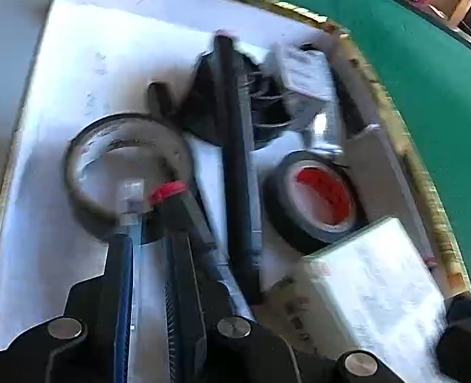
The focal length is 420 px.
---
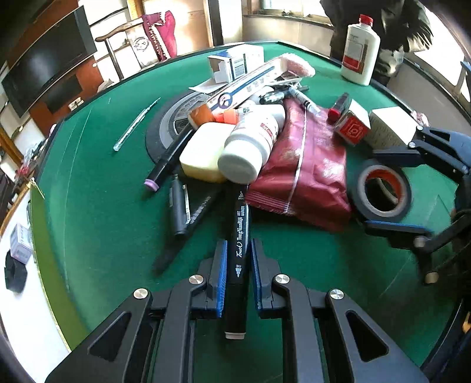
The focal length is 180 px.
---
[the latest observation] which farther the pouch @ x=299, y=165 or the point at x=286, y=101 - the point at x=286, y=101
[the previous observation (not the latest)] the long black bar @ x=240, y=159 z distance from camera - 7.6 inches
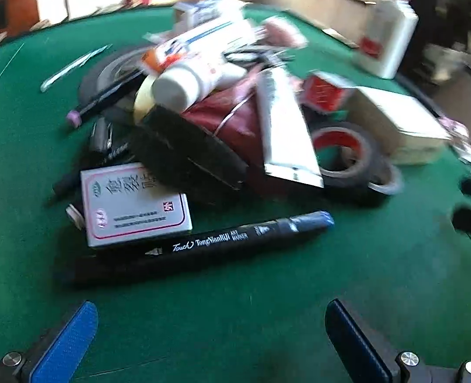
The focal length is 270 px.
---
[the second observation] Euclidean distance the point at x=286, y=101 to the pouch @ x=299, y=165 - 4.3 inches
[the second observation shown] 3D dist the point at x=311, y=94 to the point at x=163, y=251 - 11.9 inches
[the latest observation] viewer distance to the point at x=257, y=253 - 5.7 inches
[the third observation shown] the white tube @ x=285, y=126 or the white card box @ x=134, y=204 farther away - the white tube
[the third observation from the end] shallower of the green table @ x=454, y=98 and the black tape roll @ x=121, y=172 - the black tape roll
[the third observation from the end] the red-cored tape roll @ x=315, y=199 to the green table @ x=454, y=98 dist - 12.7 inches
